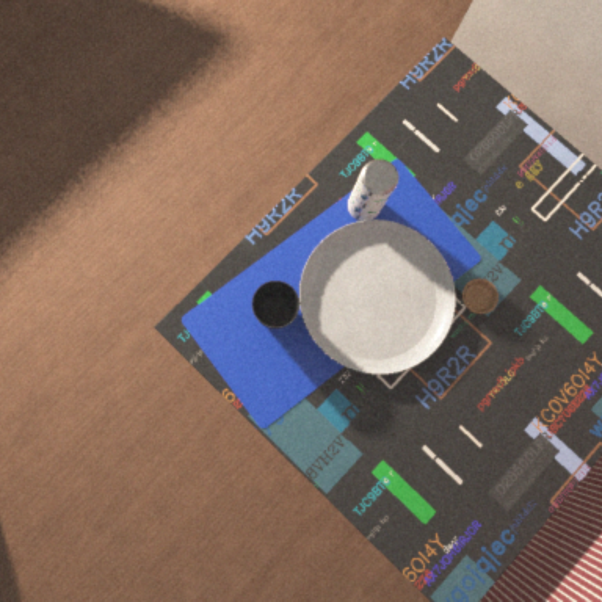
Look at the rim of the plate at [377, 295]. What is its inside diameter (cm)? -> 24
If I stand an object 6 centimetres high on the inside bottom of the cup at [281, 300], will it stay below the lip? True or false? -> True
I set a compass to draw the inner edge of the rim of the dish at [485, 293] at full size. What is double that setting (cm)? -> 5
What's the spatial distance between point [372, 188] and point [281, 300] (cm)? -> 22
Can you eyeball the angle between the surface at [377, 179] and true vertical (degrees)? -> 89
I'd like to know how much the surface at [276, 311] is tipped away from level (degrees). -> 0
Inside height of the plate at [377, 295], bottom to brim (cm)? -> 2
